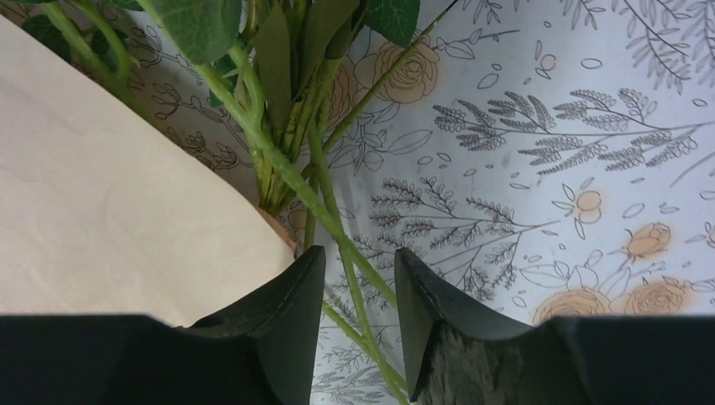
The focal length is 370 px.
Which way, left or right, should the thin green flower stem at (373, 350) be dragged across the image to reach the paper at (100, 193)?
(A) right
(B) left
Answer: B
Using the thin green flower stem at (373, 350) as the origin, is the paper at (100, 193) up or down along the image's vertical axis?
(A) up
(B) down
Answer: A
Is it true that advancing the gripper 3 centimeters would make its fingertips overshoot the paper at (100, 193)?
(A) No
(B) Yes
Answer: A
